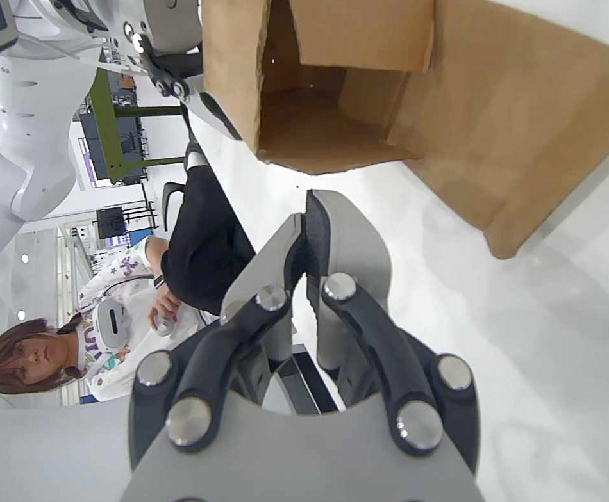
Tell me the distance from the camera to the spot at (517, 416). [centimetres]

Along the camera's viewing axis, the spot at (517, 416) is 14.7cm out.

I need to know: is the spot at (451, 97) over 20cm from the camera? True or false?

False.

I'm wondering how far the spot at (109, 303) is from the spot at (517, 416). [centimetres]

From the spot at (517, 416) to the spot at (109, 303) it is 105.5cm.

Estimate how far the spot at (195, 129) lies from the spot at (193, 363) in the physical scene. [centimetres]

As the crow flies, the spot at (193, 363) to the spot at (195, 129) is 59.0cm.

Which sits further from the lens, the spot at (568, 377) or the spot at (109, 303)?

Of the pair the spot at (109, 303) and the spot at (568, 377), the one farther out is the spot at (109, 303).

The spot at (193, 363): more than 10cm from the lens or not? True or false?

False.

